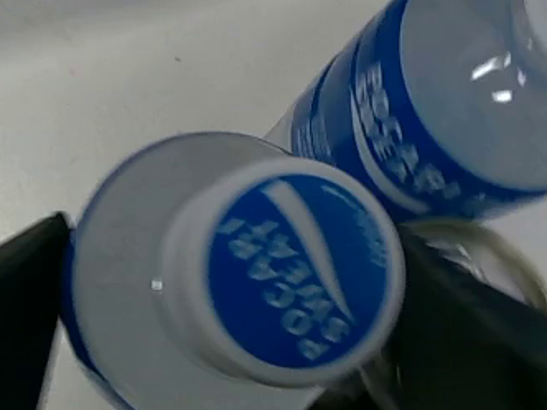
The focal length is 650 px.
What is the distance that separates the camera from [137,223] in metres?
0.113

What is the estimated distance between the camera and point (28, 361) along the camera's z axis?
12.4cm

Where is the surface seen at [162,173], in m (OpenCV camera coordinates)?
(-0.020, -0.006, 0.118)

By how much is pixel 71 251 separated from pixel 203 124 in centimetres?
18.1

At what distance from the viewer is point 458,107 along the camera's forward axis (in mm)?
136

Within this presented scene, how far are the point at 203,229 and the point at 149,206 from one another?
34mm

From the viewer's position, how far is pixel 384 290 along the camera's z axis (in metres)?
0.083

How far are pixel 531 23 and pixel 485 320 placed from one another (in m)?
0.062

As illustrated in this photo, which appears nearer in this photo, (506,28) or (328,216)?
(328,216)

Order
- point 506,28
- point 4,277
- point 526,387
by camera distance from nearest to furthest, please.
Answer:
point 526,387
point 4,277
point 506,28

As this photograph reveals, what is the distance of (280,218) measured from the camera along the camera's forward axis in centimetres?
8.2

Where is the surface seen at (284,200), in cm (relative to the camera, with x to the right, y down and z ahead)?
(0.1, -0.1, 8.3)

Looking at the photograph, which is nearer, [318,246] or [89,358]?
[318,246]

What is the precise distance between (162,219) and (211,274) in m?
0.033

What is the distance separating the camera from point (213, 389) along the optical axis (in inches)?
4.36

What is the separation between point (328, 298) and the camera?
82 mm

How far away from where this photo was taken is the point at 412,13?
0.143 meters

